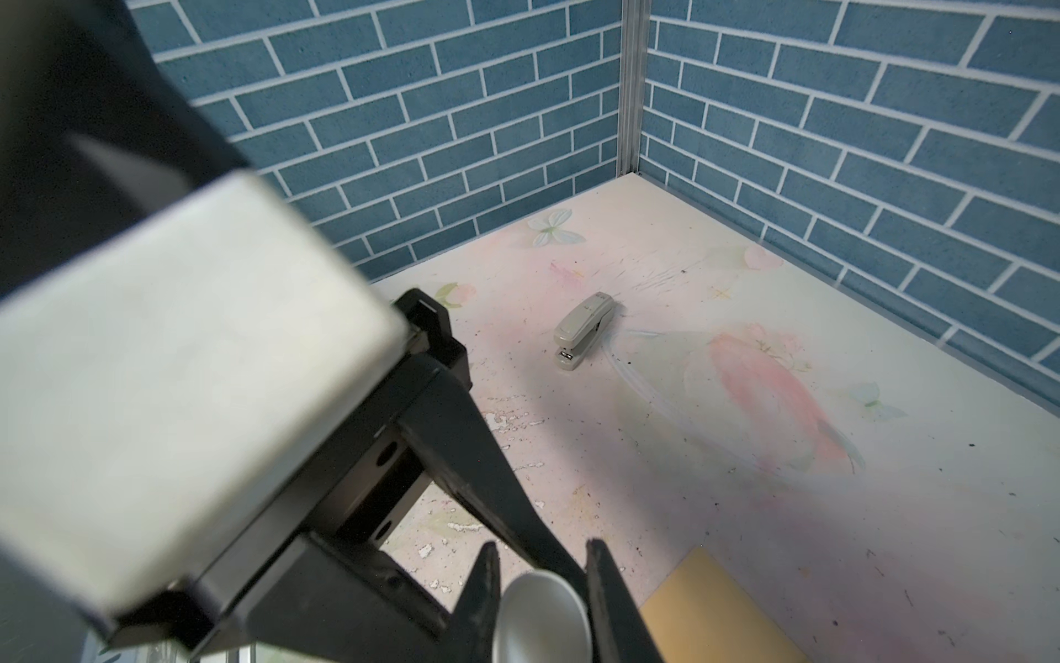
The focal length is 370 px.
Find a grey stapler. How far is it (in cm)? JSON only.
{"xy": [586, 330], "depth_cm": 43.8}
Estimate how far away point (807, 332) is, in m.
0.444
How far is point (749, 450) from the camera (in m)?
0.363
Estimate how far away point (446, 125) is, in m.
0.575
